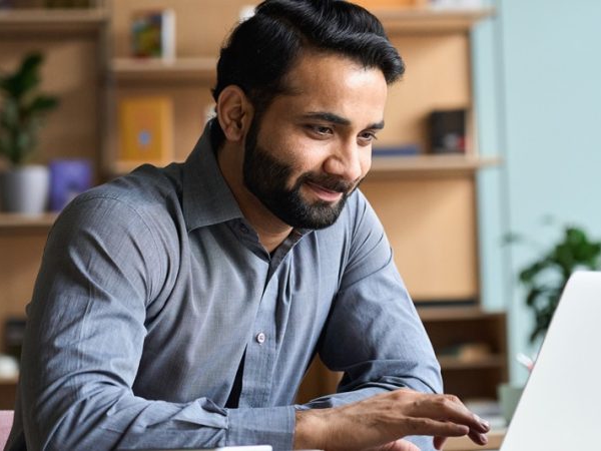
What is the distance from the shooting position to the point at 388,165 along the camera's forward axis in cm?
440

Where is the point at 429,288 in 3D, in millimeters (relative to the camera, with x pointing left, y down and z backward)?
(-519, 253, -4656)

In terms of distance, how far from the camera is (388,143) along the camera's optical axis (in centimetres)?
466

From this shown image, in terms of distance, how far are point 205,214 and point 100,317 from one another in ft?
0.96

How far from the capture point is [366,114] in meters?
1.57

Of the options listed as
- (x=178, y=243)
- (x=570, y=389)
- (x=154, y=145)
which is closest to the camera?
(x=570, y=389)

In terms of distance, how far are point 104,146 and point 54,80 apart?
340 mm

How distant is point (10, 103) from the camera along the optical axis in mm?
4370

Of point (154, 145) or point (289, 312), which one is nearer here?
point (289, 312)

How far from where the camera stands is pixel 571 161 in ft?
15.6

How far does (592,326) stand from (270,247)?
0.61 m

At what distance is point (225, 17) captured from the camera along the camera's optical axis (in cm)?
461

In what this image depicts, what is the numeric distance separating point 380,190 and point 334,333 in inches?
115

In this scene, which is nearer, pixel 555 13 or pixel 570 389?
pixel 570 389

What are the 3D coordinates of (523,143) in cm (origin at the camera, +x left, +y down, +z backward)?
(-92, -34, -477)

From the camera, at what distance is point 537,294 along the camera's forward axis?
13.1 feet

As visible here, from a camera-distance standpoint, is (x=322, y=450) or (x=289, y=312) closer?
(x=322, y=450)

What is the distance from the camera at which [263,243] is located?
68.1 inches

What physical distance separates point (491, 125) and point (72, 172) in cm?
172

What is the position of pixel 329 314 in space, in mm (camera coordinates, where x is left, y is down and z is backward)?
(-45, 141, -1836)

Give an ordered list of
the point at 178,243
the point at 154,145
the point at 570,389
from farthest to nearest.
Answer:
the point at 154,145
the point at 178,243
the point at 570,389

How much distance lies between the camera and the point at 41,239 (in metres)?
4.59

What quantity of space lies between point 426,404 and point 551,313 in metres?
2.57
